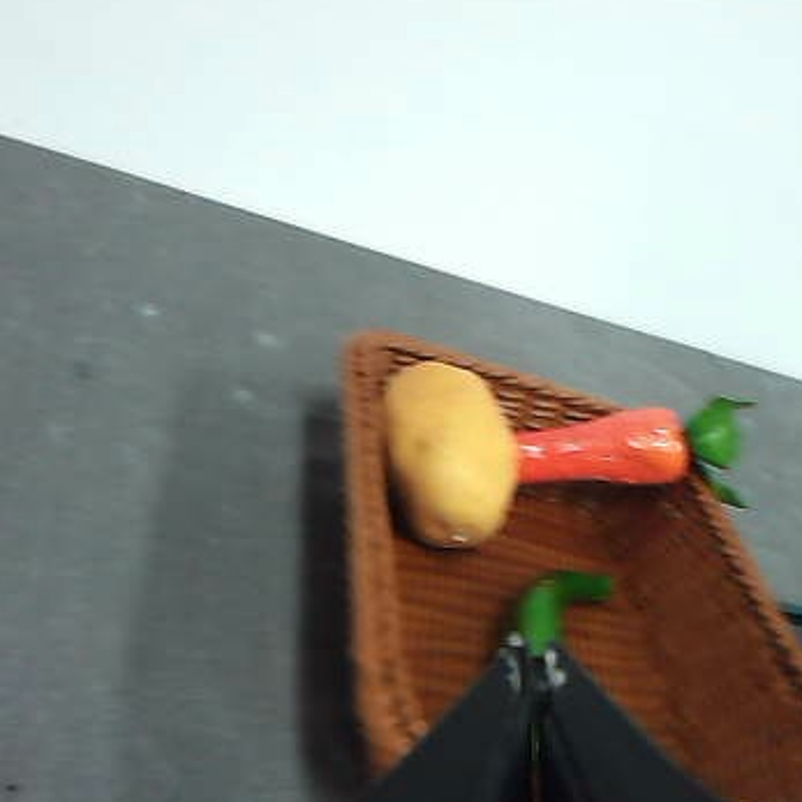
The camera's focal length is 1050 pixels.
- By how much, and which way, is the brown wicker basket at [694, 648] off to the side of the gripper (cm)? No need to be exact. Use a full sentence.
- The side offset from the fingertips to the brown wicker basket at [694, 648] works out to 7 cm to the right.
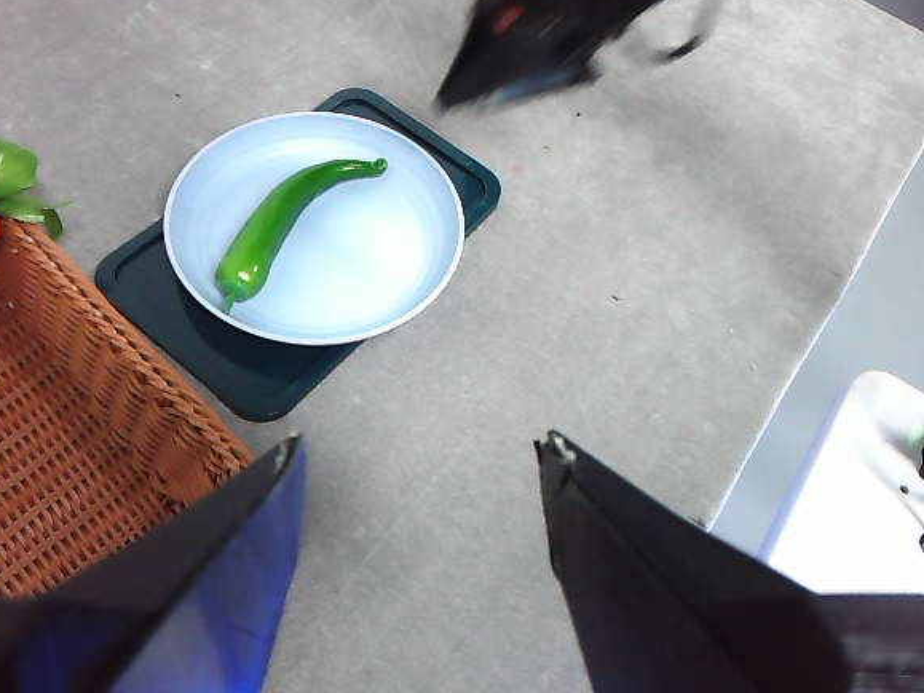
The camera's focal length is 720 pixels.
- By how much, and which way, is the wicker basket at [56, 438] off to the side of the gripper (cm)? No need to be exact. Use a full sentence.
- The side offset from the fingertips to the wicker basket at [56, 438] works out to 21 cm to the left.
